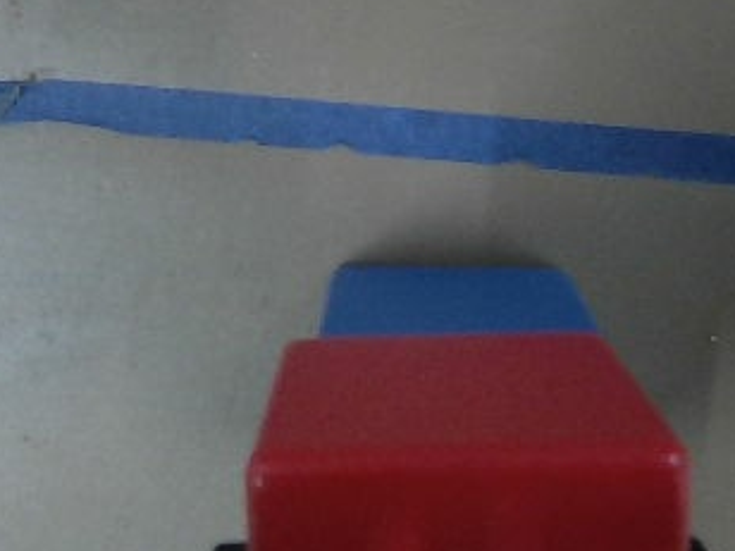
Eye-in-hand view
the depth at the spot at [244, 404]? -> ~24 cm.
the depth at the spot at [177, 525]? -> ~25 cm.
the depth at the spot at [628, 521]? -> ~13 cm.
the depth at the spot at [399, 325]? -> ~19 cm.
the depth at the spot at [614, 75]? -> ~21 cm.
